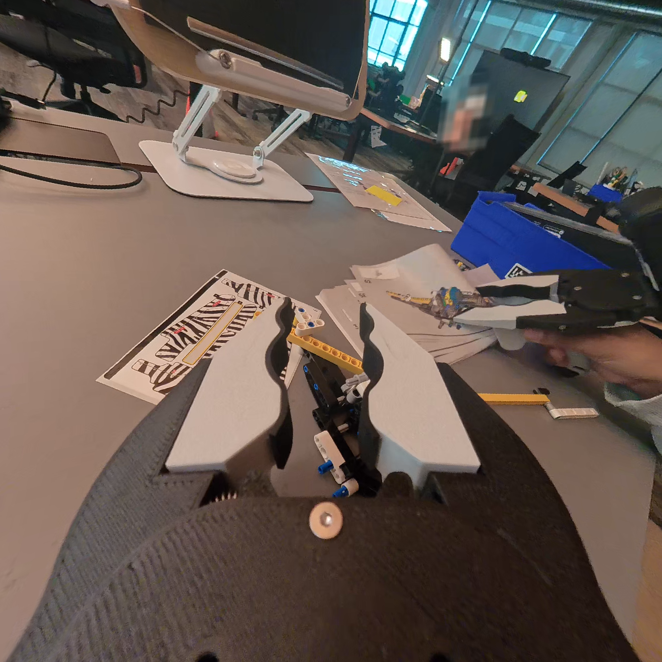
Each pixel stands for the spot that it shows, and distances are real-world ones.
The Euclidean distance from point 25,618 to point 417,281 measures 15 inches.
The distance of point 618,313 from point 40,362 is about 17 inches.
Point 617,511 lies at a distance from point 643,469 of about 3 inches.
Point 417,281 is farther from the camera than point 617,511 by 5 inches.
Of the two, point 40,362 and point 25,618, the farther is point 40,362.
Along the camera's viewing axis, point 618,313 is 10 inches out.
In this image, the depth of point 643,469 is roughly 11 inches.
